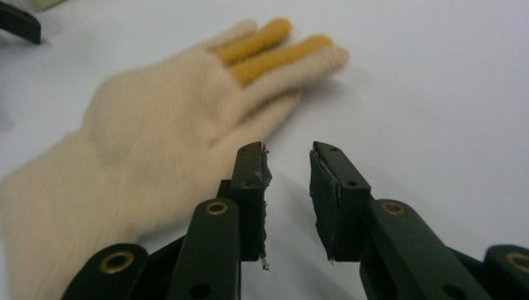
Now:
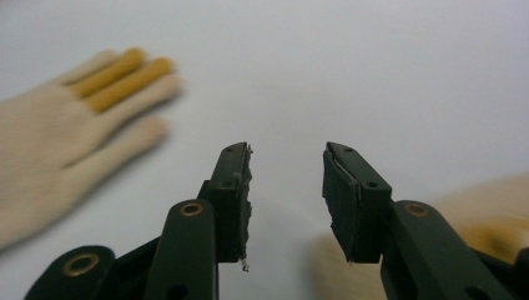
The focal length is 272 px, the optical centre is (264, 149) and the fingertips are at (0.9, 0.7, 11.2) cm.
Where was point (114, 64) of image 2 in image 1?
[260, 32]
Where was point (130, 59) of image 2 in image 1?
[278, 28]
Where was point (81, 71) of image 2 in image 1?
[226, 38]
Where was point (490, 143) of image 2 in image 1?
out of view
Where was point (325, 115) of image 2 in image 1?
out of view
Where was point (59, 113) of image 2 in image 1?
[204, 79]
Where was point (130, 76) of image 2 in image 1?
[282, 47]
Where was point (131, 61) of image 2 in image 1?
[279, 31]
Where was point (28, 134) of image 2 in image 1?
[170, 100]
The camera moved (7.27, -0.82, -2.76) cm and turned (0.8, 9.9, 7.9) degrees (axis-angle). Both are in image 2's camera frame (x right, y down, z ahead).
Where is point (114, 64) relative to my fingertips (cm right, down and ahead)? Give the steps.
Match in image 1: (260, 32)
Lens distortion: small
Corrected for the turn = (260, 32) rotated by (-0.8, -9.9, -7.9) degrees = (196, 39)
Shift in x = 196 − 114 = 82 px
Pixels from centre = 196 − 264 = -68 px
Depth = (focal length × move right − pixels from centre × move ahead) ÷ shift = (272 × 7.27 − (-68) × (-2.76)) ÷ 82 = (1977.44 − 187.68) ÷ 82 = 1789.76 ÷ 82 = 21.8 cm
Right of the camera = (x − centre x) × depth ÷ focal length = (114 − 264) × 21.8 ÷ 272 = -12.0 cm
Down from the camera = (y − centre y) × depth ÷ focal length = (64 − 149) × 21.8 ÷ 272 = -6.8 cm
Offset = (right, down, depth) − fingertips = (-12.0, -6.8, 21.8) − (0.9, 0.7, 11.2) = (-12.9, -7.5, 10.6) cm
Is that point where the fingertips would close? no
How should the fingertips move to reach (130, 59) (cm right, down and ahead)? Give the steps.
Match in image 1: (278, 28)
Lens distortion: small
Corrected for the turn = (278, 28) rotated by (-0.8, -9.9, -7.9) degrees = (214, 34)
Shift in x = 214 − 130 = 84 px
Pixels from centre = 214 − 264 = -50 px
Depth = (focal length × move right − pixels from centre × move ahead) ÷ shift = (272 × 7.27 − (-50) × (-2.76)) ÷ 84 = (1977.44 − 138) ÷ 84 = 1839.44 ÷ 84 = 21.9 cm
Right of the camera = (x − centre x) × depth ÷ focal length = (130 − 264) × 21.9 ÷ 272 = -10.8 cm
Down from the camera = (y − centre y) × depth ÷ focal length = (59 − 149) × 21.9 ÷ 272 = -7.2 cm
Offset = (right, down, depth) − fingertips = (-10.8, -7.2, 21.9) − (0.9, 0.7, 11.2) = (-11.7, -7.9, 10.7) cm
Is that point where the fingertips would close? no
